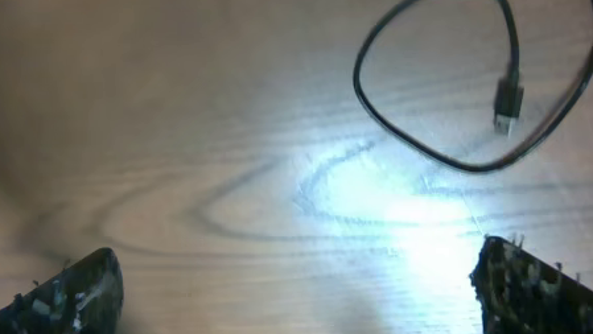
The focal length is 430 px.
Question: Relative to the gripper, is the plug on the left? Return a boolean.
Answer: false

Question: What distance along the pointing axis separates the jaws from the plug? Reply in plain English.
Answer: The plug: 0.201 m.

